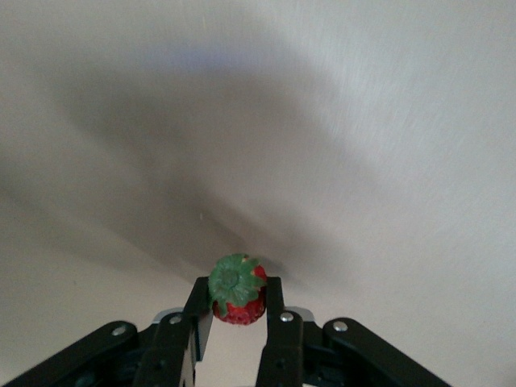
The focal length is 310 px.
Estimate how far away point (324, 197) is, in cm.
15.4
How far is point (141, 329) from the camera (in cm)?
18.4
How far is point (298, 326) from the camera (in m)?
0.11
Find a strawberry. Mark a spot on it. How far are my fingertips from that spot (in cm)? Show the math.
Where the fingertips would meet: at (239, 308), depth ≈ 16.4 cm
Strawberry: at (237, 281), depth ≈ 13.7 cm
Ahead = object depth - fingertip depth = 13.7 - 16.4 = -2.7 cm
Right of the fingertips ≈ 0.1 cm
Down from the fingertips ≈ -2.1 cm
Distance = √(ahead² + right² + down²) = √((-2.7)² + 0.1² + (-2.1)²) = 3.4 cm
